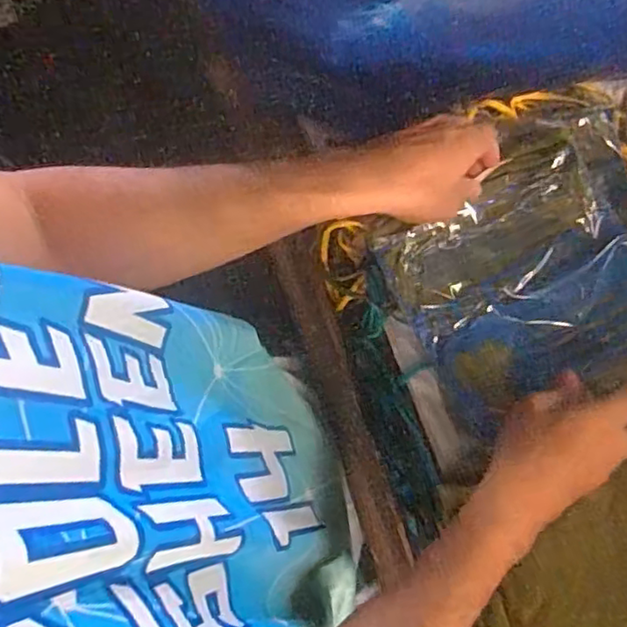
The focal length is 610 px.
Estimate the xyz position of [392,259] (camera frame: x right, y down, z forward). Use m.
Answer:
(0.070, -0.046, 0.517)

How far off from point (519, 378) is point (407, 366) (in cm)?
10.8

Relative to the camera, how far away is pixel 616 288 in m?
0.51

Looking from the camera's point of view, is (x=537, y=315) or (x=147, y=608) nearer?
(x=147, y=608)

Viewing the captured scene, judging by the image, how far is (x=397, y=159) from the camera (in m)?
0.43

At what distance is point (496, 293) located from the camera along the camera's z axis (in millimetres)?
512

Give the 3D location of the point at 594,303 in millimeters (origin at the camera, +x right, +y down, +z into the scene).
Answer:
(250, -8, 509)

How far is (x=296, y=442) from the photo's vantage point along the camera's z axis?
474 mm

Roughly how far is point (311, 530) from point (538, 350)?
24.3cm

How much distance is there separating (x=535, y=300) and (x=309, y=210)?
0.717 ft

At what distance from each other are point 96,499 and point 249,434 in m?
0.15

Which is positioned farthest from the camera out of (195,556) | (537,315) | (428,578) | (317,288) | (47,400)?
(317,288)

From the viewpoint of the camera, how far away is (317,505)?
0.46 m

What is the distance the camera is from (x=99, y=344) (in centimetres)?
31.4

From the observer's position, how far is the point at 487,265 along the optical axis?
0.52m

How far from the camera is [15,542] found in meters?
0.23

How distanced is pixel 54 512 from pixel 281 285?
14.84 inches

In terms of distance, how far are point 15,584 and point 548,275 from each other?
0.44 m

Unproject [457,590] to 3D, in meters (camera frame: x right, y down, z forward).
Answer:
(0.094, 0.178, 0.384)

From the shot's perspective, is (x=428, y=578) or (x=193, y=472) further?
(x=428, y=578)

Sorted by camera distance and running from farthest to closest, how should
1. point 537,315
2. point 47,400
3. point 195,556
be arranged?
1. point 537,315
2. point 195,556
3. point 47,400

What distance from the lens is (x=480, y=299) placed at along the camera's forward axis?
20.12 inches
